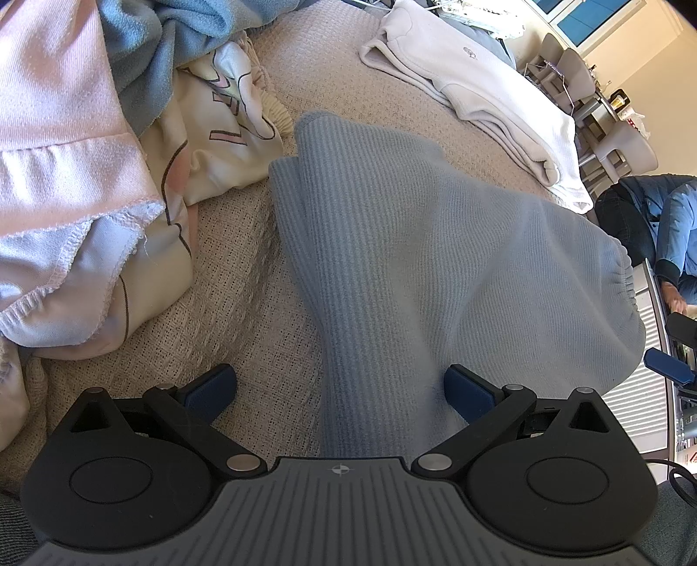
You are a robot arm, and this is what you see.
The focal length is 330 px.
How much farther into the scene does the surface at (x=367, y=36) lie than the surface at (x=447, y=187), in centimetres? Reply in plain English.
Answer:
The additional distance from the camera to the surface at (x=367, y=36), beyond the surface at (x=447, y=187), is 12cm.
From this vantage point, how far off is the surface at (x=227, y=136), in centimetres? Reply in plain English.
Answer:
The z-distance from the camera to the surface at (x=227, y=136) is 14cm.
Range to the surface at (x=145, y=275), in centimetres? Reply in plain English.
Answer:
The surface at (x=145, y=275) appears at a camera distance of 11cm.
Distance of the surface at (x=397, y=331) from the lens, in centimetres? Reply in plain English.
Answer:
The depth of the surface at (x=397, y=331) is 11cm.
